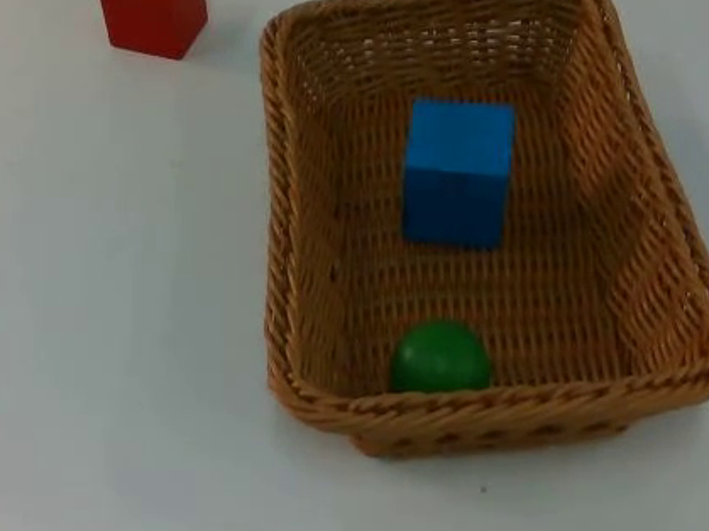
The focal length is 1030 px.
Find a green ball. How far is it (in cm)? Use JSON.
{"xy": [440, 359], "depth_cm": 43.4}
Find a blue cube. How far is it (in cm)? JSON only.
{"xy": [457, 173], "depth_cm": 48.5}
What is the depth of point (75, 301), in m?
0.526
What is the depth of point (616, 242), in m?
0.502
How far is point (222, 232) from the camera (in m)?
0.554
